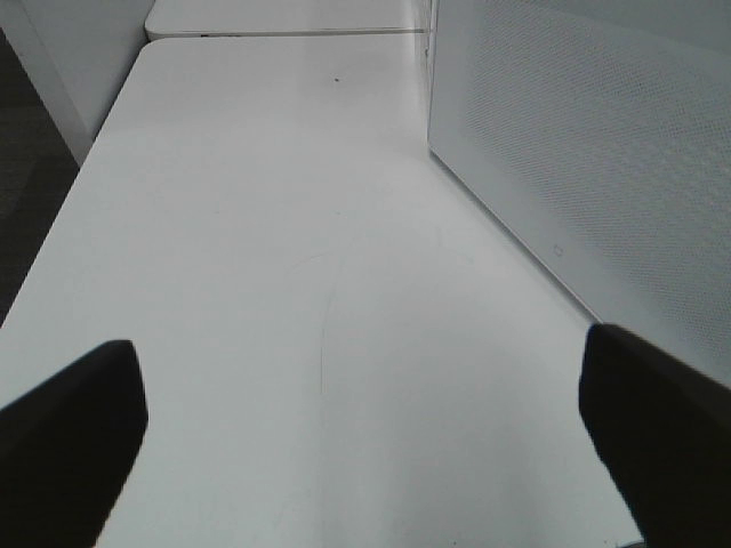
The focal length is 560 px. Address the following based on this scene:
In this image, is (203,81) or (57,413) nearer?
(57,413)

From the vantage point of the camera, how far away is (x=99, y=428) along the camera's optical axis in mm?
103

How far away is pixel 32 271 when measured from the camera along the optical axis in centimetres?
47.3

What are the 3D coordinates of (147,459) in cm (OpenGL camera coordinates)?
(-13.8, -13.5, -36.4)

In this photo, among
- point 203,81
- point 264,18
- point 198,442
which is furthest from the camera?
point 264,18

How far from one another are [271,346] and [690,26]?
0.318 m

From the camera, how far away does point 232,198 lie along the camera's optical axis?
1.708 ft

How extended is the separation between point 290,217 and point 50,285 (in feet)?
0.660

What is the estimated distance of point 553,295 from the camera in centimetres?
43.4

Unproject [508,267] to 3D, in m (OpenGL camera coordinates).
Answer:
(0.117, -0.015, -0.453)

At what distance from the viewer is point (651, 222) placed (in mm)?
326

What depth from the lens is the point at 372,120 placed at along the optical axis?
1.931ft

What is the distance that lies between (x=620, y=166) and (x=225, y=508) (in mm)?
310

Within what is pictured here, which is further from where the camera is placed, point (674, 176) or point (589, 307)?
point (589, 307)

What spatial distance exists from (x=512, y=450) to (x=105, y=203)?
0.406 meters

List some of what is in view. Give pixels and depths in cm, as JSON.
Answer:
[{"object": "perforated white panel", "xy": [594, 148], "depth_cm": 34.5}]

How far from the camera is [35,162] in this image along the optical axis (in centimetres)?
157.0

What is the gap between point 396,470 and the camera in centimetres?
35.2
